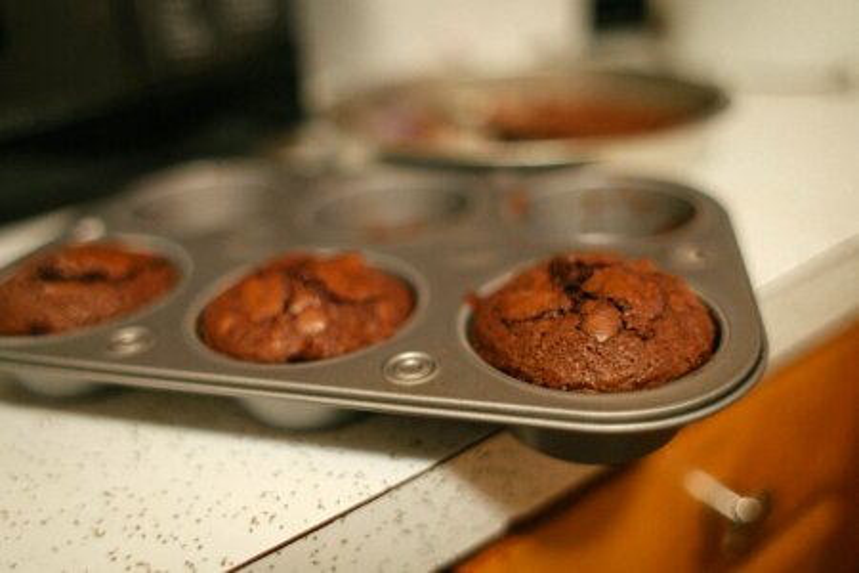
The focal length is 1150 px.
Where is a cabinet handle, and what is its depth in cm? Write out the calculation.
Pixel: (730, 509)
Opposite edges: (690, 470), (753, 533)
Apparent size = √((753 − 690)² + (533 − 470)²) = 89 px
Physical size ≈ 2.8 cm
Distance from the camera = focal length × physical size / apparent size = 1150 × 2.8 / 89 = 36.2 cm
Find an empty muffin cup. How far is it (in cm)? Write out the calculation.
Pixel: (602, 209)
Opposite edges: (506, 209), (695, 209)
Apparent size = 695 − 506 = 189 px
Physical size ≈ 6.9 cm
Distance from the camera = focal length × physical size / apparent size = 1150 × 6.9 / 189 = 42.0 cm
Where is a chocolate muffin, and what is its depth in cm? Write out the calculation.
Pixel: (594, 325)
Opposite edges: (472, 323), (714, 327)
Apparent size = √((714 − 472)² + (327 − 323)²) = 242 px
Physical size ≈ 6.8 cm
Distance from the camera = focal length × physical size / apparent size = 1150 × 6.8 / 242 = 32.3 cm
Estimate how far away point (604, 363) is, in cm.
31.2
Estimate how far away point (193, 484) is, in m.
0.314
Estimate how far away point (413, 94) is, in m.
0.556
